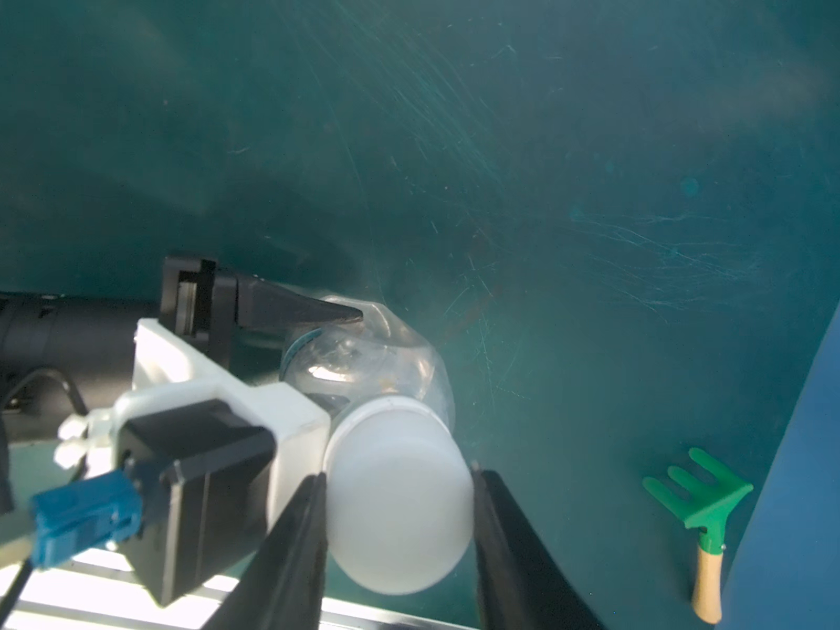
Q1. Which of the small green plastic rake and the white cap is closer to the fingertips?
A1. white cap

